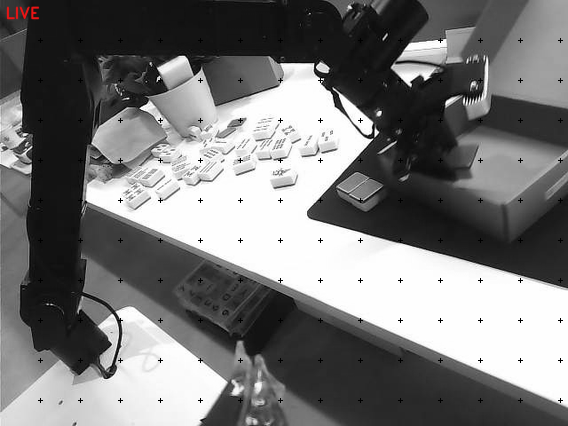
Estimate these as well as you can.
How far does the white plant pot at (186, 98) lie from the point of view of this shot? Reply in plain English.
103.0 cm from the camera.

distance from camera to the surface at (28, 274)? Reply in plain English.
46.8 cm from the camera.

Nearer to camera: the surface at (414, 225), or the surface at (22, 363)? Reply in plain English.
The surface at (414, 225) is closer.

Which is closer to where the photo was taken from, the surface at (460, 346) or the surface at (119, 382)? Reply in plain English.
The surface at (460, 346) is closest.

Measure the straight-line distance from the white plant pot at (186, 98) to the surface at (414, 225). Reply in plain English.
Close to 72.5 cm.

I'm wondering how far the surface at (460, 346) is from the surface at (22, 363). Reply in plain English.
I get 199.6 cm.

